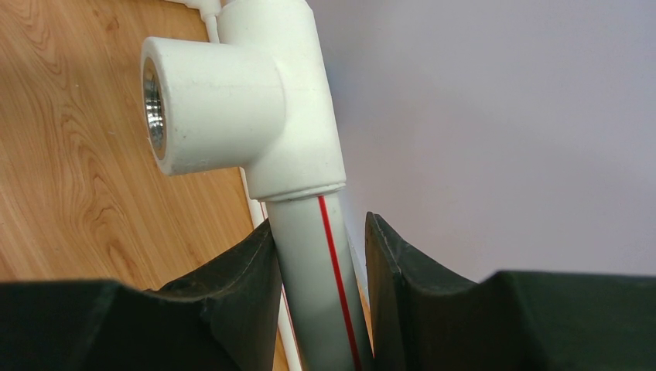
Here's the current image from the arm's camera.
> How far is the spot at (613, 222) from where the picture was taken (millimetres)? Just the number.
370
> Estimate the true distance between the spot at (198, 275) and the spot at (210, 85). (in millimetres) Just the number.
48
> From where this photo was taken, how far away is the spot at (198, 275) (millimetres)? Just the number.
81
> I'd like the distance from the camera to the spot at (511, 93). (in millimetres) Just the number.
395
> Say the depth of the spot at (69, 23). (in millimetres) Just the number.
399
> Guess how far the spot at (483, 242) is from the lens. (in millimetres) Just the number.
482
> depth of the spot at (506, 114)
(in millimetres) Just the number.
407
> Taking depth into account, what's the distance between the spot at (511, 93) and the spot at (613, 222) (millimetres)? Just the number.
185
